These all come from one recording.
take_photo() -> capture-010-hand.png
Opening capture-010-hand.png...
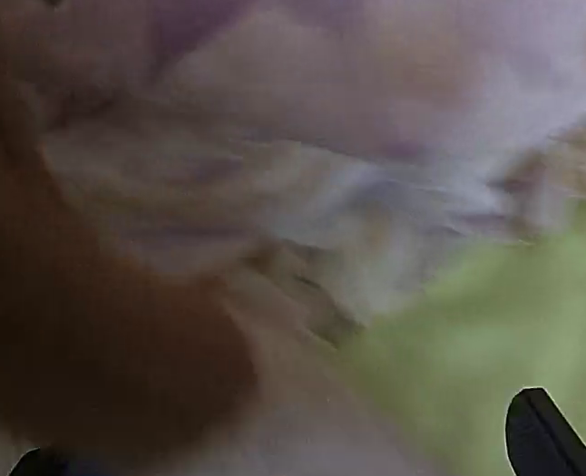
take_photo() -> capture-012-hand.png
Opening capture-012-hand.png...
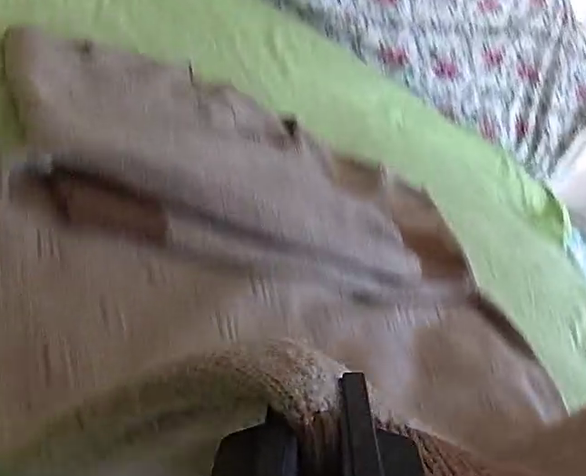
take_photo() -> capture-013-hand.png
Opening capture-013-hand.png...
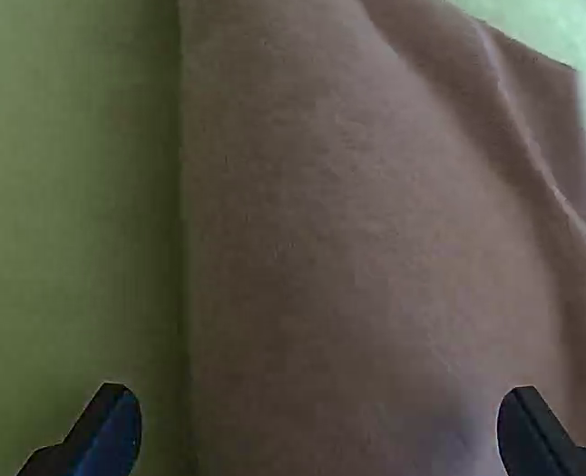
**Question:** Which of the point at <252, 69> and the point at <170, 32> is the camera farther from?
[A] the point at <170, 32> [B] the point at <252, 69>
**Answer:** A

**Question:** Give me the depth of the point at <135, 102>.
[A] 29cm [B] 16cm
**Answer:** B

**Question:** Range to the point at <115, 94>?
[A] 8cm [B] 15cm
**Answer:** B

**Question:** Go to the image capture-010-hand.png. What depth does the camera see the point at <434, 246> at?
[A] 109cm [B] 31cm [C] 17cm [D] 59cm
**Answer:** C

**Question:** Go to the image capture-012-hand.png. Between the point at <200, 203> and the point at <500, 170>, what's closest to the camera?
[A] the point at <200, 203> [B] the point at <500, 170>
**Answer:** A

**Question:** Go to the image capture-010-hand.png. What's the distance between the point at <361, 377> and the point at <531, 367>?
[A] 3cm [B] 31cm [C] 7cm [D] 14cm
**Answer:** C

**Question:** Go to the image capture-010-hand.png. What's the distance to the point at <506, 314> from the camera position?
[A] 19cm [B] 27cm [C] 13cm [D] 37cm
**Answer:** A

